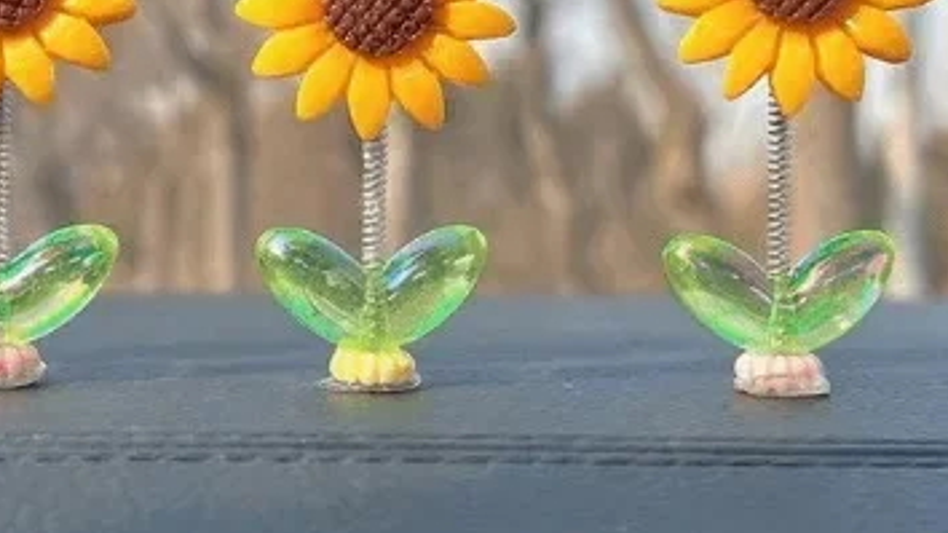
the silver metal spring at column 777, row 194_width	0.003 metres.
